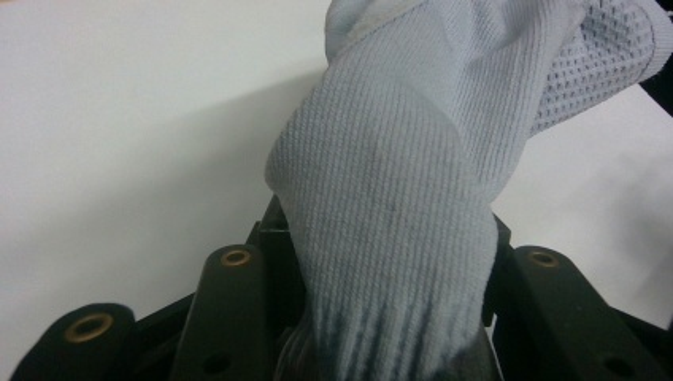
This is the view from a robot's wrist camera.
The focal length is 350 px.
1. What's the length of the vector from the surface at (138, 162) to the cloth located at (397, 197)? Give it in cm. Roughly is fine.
18
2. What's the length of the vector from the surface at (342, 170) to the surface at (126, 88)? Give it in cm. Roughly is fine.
20
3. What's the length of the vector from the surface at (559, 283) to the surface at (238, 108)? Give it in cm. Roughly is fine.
21
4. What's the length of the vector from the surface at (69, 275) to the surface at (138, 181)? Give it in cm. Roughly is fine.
6
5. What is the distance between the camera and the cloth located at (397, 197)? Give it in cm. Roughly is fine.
7
